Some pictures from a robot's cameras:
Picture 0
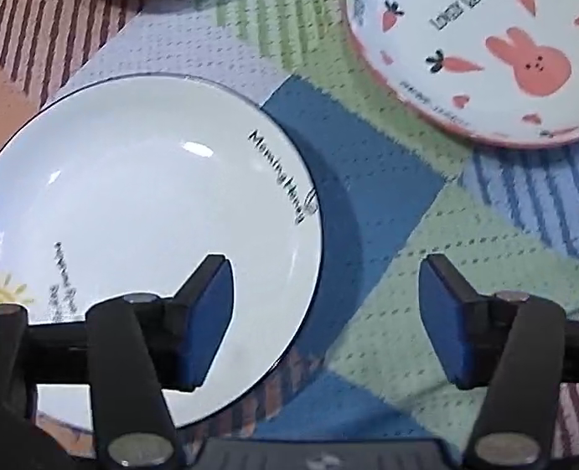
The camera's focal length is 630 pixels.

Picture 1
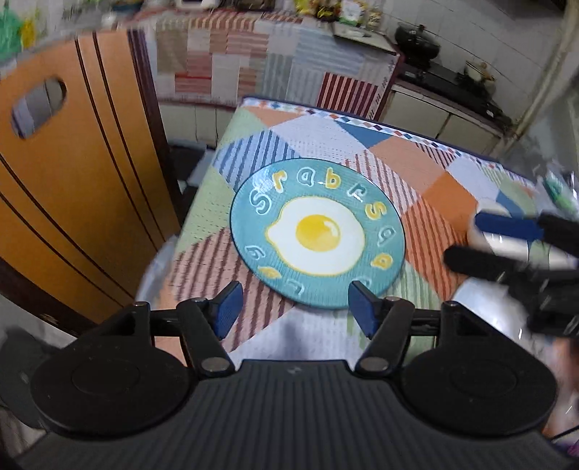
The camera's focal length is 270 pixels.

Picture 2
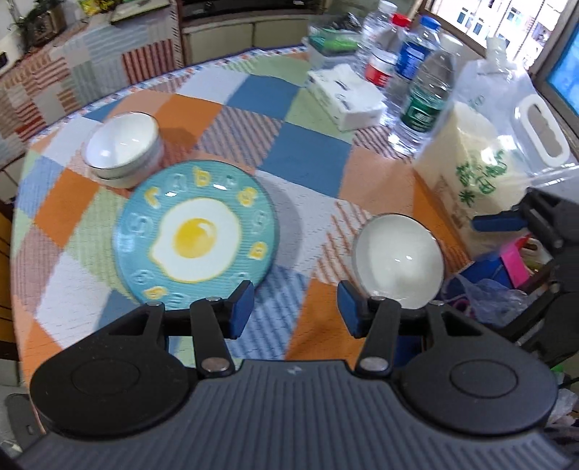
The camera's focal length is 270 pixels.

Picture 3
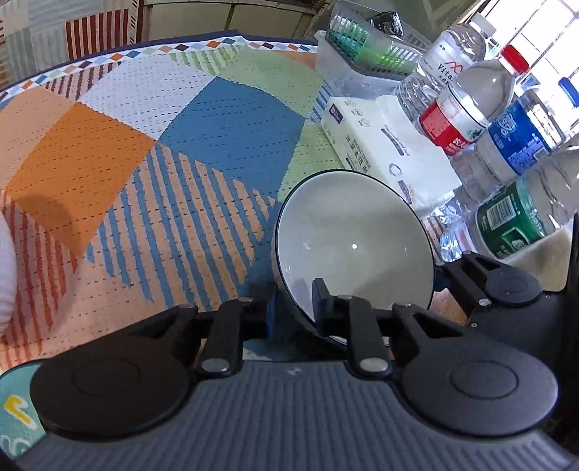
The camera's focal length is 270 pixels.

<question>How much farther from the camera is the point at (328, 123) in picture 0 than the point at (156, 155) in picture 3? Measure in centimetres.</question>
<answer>15.9</answer>
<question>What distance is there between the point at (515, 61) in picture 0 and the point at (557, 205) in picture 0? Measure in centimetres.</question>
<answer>9.7</answer>
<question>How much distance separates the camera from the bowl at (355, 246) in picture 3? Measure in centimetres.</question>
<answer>18.5</answer>
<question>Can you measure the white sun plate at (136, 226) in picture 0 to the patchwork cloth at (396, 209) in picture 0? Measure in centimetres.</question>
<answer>14.4</answer>
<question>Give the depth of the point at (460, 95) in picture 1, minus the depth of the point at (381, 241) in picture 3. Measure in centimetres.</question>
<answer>86.4</answer>
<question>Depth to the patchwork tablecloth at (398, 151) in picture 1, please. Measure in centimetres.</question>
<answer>45.2</answer>
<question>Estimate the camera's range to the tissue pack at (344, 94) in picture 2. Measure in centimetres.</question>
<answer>42.4</answer>
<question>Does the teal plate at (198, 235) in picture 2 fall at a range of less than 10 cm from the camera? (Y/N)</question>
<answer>N</answer>
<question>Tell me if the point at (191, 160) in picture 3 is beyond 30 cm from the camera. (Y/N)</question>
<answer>N</answer>
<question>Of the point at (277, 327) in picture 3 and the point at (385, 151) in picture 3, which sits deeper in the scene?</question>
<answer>point at (385, 151) in picture 3</answer>
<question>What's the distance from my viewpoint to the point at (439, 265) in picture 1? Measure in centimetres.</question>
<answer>31.5</answer>
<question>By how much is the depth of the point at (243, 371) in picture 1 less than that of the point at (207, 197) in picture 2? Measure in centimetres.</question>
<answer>27.4</answer>
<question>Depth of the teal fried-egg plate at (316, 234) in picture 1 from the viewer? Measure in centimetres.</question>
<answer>30.6</answer>
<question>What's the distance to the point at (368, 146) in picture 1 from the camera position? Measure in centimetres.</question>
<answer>44.2</answer>
